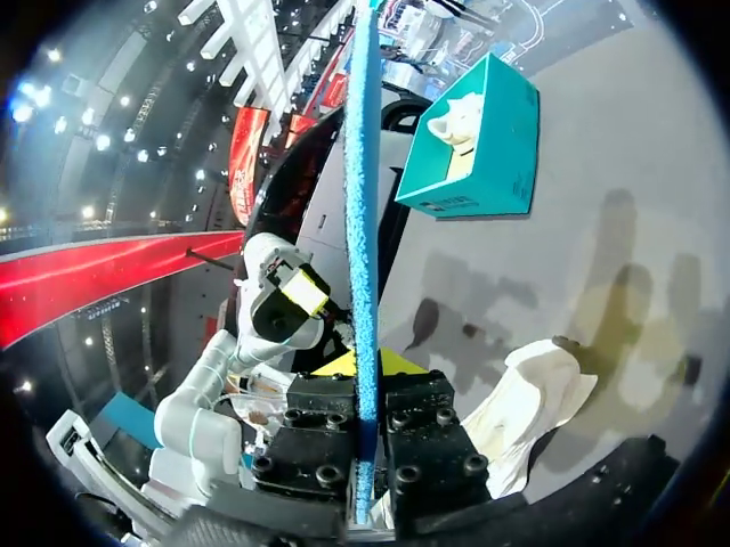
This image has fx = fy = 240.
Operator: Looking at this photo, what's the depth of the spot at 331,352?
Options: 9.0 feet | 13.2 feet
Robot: 9.0 feet
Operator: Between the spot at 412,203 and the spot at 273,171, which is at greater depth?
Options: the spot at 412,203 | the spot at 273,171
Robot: the spot at 273,171
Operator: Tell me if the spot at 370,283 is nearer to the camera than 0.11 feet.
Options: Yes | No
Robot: No
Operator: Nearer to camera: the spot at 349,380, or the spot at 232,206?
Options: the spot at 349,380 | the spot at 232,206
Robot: the spot at 349,380
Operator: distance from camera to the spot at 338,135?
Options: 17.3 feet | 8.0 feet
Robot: 8.0 feet
